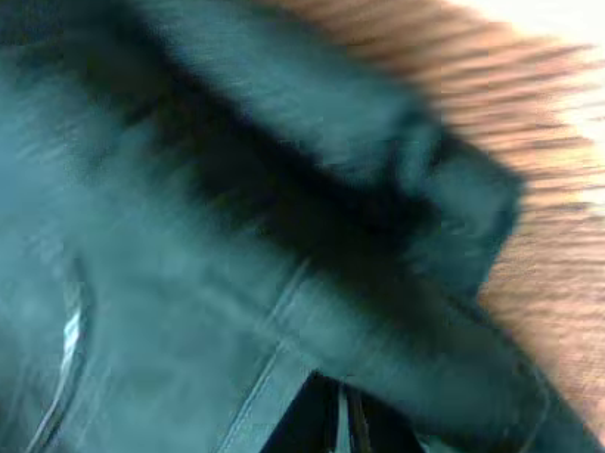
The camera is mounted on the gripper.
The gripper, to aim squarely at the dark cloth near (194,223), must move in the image up.
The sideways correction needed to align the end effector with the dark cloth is 3.5 cm to the left.
